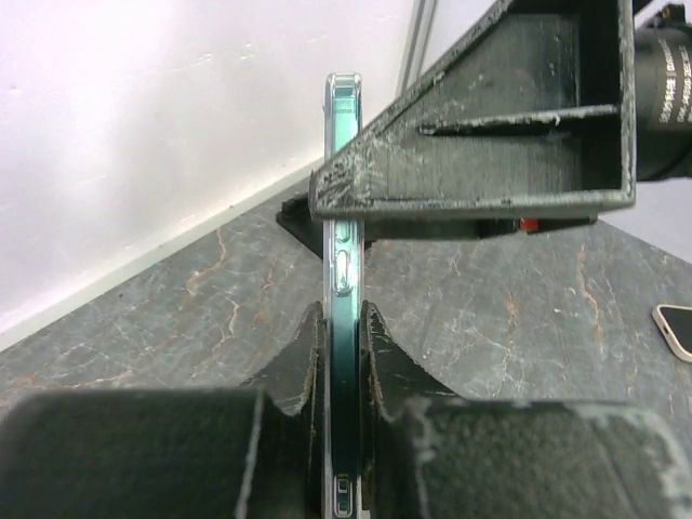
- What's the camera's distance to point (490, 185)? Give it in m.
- 0.116 m or so.
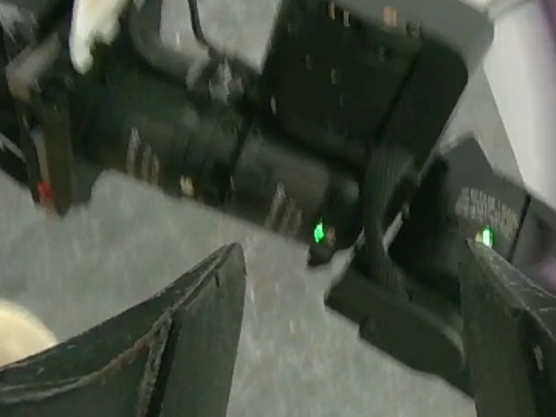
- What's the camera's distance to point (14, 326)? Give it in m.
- 0.280 m or so.
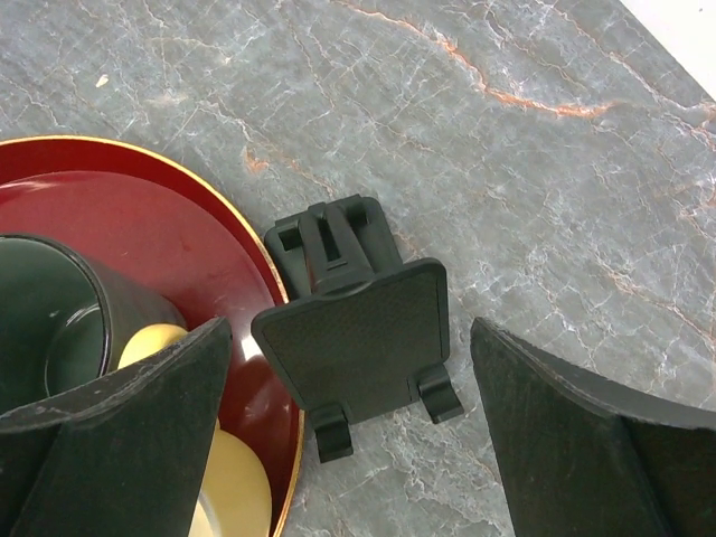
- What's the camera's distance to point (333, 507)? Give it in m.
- 0.220 m or so.
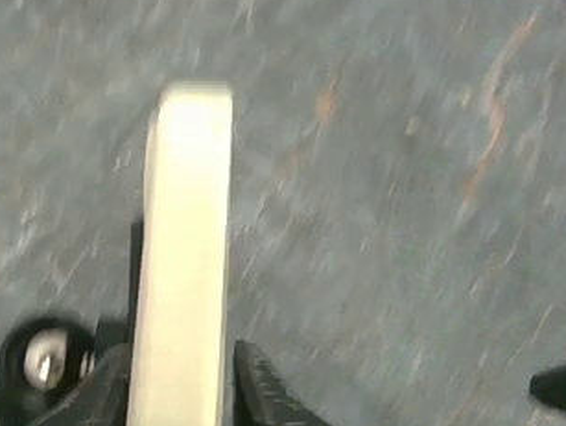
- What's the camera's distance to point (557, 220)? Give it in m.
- 0.461 m or so.
